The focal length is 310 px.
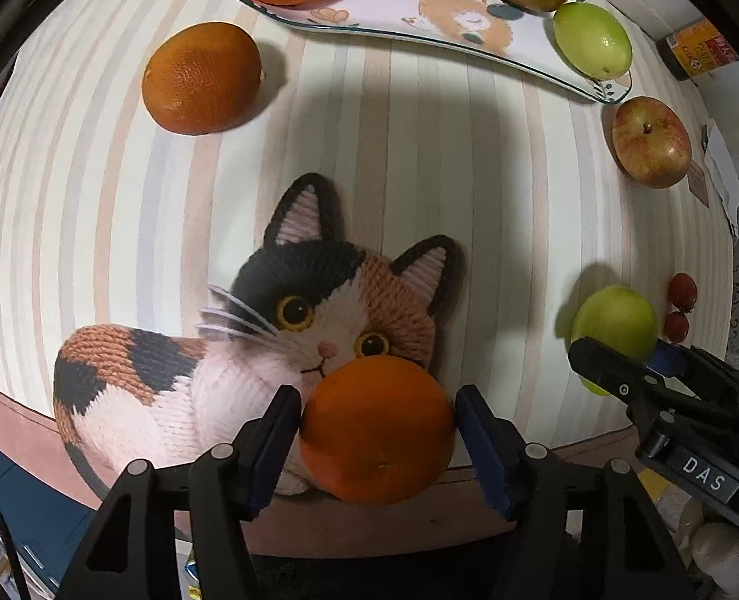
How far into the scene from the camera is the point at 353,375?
10.6cm

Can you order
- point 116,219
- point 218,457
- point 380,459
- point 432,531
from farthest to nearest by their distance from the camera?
point 432,531 > point 116,219 > point 380,459 > point 218,457

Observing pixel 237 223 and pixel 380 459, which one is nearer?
pixel 380 459

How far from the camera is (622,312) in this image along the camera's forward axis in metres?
0.111

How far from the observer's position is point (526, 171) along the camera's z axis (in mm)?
140

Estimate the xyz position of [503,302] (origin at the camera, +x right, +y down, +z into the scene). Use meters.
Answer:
(0.067, 0.001, 0.145)

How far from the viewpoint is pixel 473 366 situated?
146 mm

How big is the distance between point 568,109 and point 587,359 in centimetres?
15.8

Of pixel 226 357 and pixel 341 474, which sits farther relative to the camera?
pixel 226 357

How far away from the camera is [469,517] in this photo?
158mm

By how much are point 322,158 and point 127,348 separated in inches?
5.47

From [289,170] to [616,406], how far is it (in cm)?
26.4

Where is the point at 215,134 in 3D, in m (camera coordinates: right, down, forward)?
(-0.075, -0.081, 0.120)

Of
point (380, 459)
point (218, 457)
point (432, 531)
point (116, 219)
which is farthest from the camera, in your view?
point (432, 531)

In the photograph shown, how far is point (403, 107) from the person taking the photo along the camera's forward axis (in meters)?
0.130

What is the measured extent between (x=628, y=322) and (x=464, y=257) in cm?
9.0

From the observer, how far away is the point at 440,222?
137mm

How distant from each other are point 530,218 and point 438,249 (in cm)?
5.7

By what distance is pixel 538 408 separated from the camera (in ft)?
0.507

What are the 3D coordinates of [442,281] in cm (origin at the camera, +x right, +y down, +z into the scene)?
(3.4, -0.8, 14.0)

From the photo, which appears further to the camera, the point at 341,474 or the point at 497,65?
the point at 497,65

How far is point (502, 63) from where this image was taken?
5.21 inches
